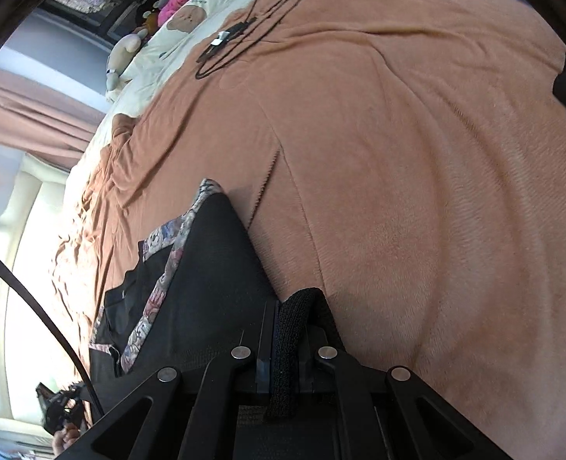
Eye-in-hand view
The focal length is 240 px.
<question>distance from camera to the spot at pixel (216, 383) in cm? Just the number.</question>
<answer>5.9</answer>
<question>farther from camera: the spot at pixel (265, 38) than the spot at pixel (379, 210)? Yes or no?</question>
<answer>yes</answer>
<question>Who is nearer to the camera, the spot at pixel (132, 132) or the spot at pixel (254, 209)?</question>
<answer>spot at pixel (254, 209)</answer>
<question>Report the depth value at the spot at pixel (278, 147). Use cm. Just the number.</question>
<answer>20.4</answer>
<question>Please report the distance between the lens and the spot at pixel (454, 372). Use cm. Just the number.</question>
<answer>8.1</answer>
